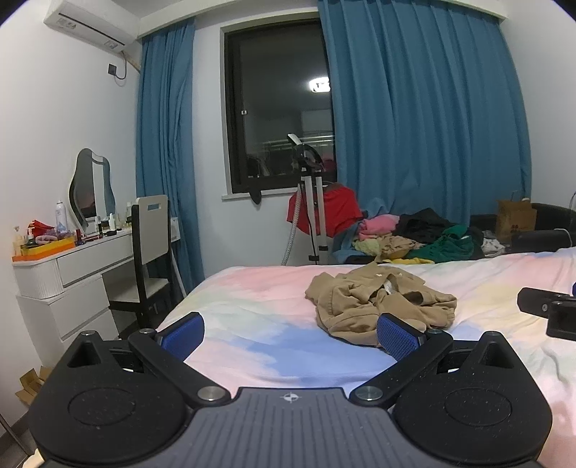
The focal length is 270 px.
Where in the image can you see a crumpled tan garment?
(378, 302)

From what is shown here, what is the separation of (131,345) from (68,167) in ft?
5.319

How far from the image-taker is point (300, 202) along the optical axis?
129.1cm

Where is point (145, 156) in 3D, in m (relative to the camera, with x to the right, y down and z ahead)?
(-1.077, -0.695, 1.679)

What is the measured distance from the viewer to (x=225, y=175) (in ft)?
5.826

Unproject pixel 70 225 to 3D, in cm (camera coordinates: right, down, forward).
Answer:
(-120.9, -13.6, 109.3)

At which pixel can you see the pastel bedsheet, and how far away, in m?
(259, 299), 0.588 m

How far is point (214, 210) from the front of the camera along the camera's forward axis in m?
1.838

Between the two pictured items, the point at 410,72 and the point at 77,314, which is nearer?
the point at 77,314

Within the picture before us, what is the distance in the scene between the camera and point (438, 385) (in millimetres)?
57

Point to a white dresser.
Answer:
[68,274]

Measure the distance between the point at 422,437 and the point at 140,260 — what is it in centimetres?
136.0

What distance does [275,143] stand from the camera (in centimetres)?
179.1

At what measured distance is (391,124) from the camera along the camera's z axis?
1.435 meters

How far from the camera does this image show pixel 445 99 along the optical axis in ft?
4.391

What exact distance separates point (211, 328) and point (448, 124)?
1.763 metres

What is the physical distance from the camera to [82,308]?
0.873 metres

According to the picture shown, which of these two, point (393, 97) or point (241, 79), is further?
point (241, 79)

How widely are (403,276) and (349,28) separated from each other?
171.8cm

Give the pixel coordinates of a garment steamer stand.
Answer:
(313, 201)

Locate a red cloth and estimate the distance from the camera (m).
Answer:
(338, 212), 1.373 m

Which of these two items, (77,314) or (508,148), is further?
(508,148)
